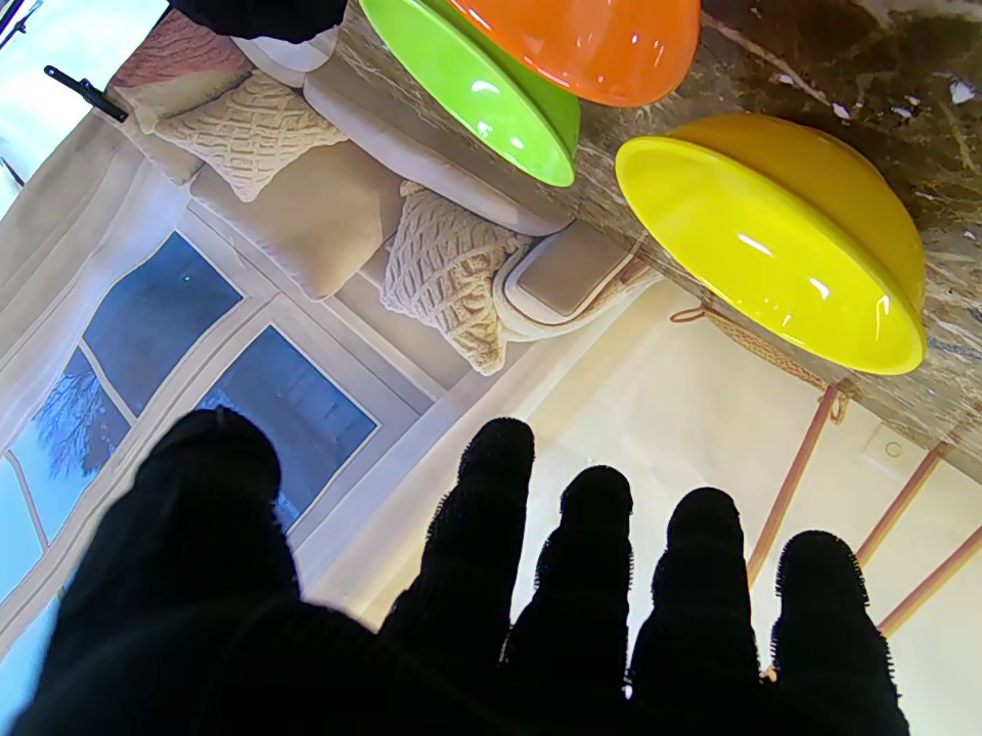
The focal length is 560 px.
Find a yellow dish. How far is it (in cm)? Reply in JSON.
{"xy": [816, 264], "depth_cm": 25.8}
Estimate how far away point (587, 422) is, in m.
0.553
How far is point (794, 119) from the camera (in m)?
0.218
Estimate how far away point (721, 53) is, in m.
0.213
